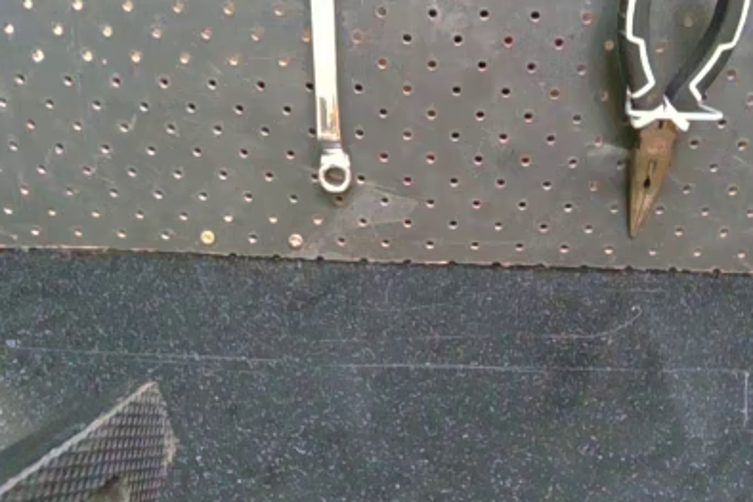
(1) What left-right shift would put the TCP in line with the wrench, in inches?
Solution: Left by 3.3 in
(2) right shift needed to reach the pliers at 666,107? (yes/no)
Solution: Yes
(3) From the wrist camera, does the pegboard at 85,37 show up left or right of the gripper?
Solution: Left
